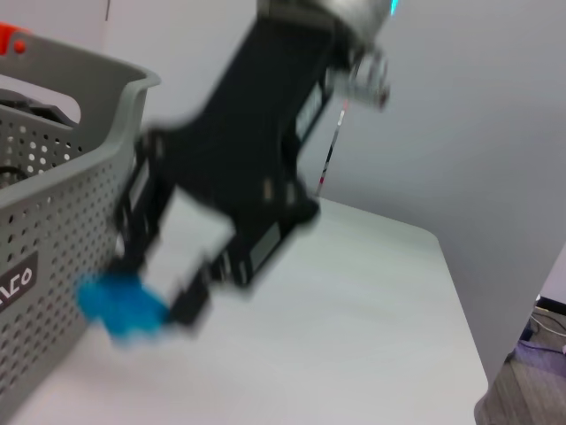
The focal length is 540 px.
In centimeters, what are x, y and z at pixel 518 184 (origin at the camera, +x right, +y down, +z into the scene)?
(37.1, -4.8, 83.5)

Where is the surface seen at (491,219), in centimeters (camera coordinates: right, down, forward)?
(34.0, 0.5, 86.2)

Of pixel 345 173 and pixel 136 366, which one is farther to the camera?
pixel 345 173

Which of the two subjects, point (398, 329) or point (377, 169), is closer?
point (398, 329)

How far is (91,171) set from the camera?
0.307 metres

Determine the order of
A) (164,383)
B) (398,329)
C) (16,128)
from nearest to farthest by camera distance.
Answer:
(164,383)
(16,128)
(398,329)

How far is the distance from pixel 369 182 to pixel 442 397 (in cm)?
47.3

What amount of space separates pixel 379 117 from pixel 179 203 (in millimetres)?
356

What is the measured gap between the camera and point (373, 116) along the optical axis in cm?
84.1

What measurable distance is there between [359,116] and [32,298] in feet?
2.118

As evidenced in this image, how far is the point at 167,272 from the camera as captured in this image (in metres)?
0.511

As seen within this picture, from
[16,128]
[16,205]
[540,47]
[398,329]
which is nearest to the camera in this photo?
[16,205]

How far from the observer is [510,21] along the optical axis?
0.765 metres

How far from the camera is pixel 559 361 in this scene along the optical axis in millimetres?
2070

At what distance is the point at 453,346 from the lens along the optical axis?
53.0 cm

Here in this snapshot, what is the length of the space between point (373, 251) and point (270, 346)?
11.29 inches

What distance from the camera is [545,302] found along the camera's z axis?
8.130ft

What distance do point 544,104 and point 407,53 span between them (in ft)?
0.694

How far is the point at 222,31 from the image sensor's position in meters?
0.825

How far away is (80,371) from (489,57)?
27.26 inches

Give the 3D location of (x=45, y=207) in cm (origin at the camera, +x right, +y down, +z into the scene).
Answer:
(-11.6, -0.4, 27.3)

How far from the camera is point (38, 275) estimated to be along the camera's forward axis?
0.943 ft

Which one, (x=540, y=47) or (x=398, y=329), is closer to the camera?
(x=398, y=329)
